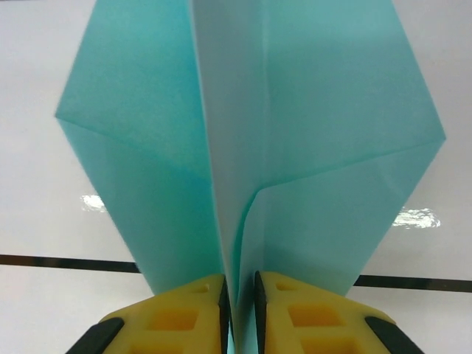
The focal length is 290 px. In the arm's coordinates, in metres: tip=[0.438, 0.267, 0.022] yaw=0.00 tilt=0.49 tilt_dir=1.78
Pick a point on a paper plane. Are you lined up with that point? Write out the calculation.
Paper plane: at (295, 110)
Spot straight below the gripper: (242, 287)
Error right in the picture ≈ 0.018 m
Error up in the picture ≈ 0.056 m
Picture right, in the arm's axes = (cos(yaw), sin(yaw)) = (cos(0.00), sin(0.00)) = (1.000, 0.000)
Picture up, in the arm's axes = (-sin(yaw), cos(yaw)) = (0.000, 1.000)
Move = error right * picture right + error up * picture up = 0.018 * (1.000, 0.000) + 0.056 * (0.000, 1.000) = (0.018, 0.056) m
Target = tip + move = (0.438, 0.267) + (0.018, 0.056) = (0.456, 0.323) m
Distance to move = sqrt(0.018^2 + 0.056^2) = 0.059 m
Lined up (within 0.02 m)? 0.059 >= 0.02, so no
